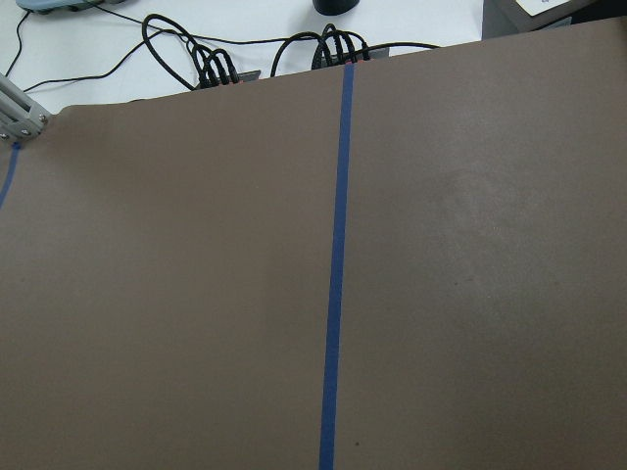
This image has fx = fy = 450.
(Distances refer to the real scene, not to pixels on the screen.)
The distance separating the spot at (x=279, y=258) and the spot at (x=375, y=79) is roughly 19.5 centimetres.
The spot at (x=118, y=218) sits 45.1 centimetres from the camera.
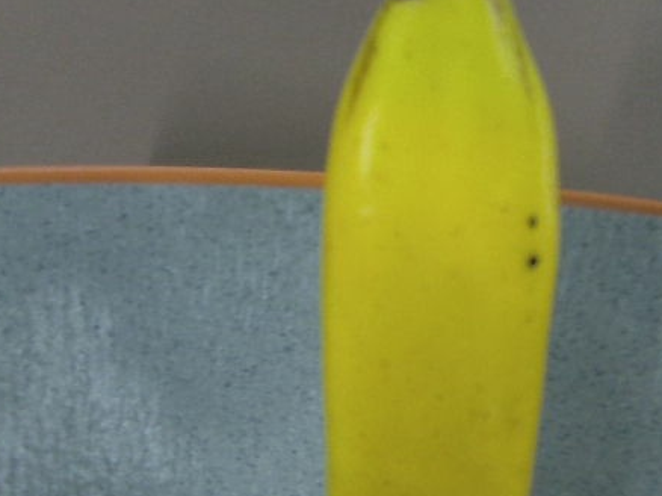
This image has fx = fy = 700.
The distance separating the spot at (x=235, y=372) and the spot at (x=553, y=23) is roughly 15.4 centimetres.
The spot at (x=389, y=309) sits 11.2 centimetres from the camera.
